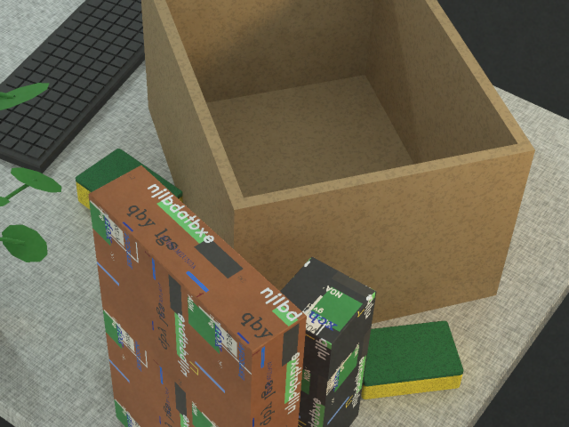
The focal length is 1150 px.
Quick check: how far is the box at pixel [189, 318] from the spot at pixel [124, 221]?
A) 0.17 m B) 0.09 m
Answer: B)
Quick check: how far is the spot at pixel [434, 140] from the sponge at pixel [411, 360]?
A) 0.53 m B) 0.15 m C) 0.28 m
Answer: C)
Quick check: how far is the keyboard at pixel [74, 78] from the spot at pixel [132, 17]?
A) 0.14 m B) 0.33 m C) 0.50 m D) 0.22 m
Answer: A)
